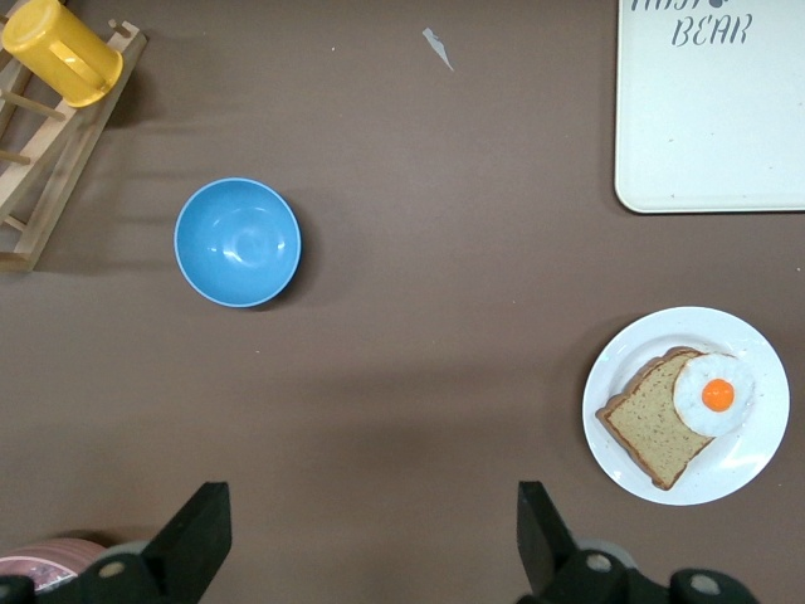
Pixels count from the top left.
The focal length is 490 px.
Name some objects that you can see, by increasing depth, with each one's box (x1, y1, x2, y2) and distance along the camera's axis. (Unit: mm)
yellow mug: [3, 0, 123, 107], 438 mm
pink bowl: [0, 539, 106, 593], 512 mm
fried egg: [673, 354, 755, 437], 517 mm
white tray: [615, 0, 805, 213], 524 mm
bread slice: [596, 347, 712, 491], 529 mm
white paper scrap: [423, 28, 454, 70], 531 mm
white plate: [582, 307, 790, 506], 540 mm
wooden mug rack: [0, 20, 147, 272], 543 mm
blue bowl: [175, 177, 302, 307], 549 mm

